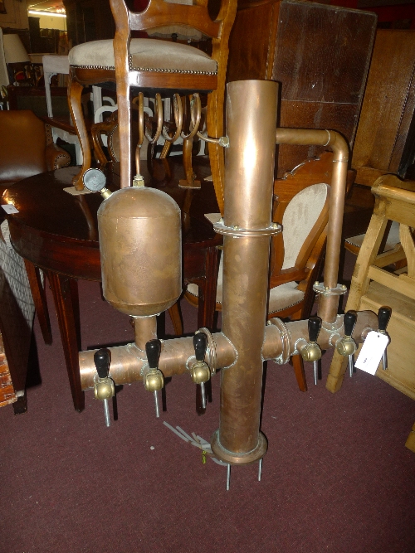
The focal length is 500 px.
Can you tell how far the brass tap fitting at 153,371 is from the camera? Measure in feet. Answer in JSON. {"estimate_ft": 4.0}
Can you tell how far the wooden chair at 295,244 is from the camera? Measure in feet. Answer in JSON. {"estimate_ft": 6.3}
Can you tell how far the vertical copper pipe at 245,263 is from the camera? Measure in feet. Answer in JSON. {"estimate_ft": 4.1}
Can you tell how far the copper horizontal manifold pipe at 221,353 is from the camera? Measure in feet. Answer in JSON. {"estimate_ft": 4.3}
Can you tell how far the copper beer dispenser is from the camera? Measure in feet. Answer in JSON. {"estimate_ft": 4.1}
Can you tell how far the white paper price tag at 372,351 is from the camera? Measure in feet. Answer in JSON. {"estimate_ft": 4.5}
